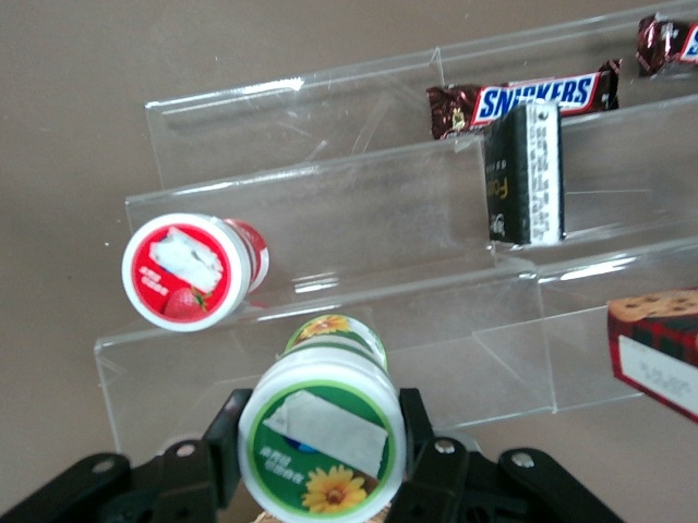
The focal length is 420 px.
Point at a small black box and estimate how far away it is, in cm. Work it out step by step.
Pixel: (525, 172)
Endpoints: (521, 104), (527, 244)
Size in pixels = sqrt((527 - 521)^2 + (244 - 104)^2) = 140 px
Real size: about 7.3 cm
Depth = focal length * real size / size in pixels = 420 * 7.3 / 140 = 21.9 cm
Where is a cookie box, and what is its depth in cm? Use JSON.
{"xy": [657, 348], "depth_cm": 17.8}
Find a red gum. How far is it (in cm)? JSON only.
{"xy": [193, 269], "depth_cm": 18.7}
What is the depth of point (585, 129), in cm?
33.9
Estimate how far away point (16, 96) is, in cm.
34.7
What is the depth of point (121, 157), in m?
0.35
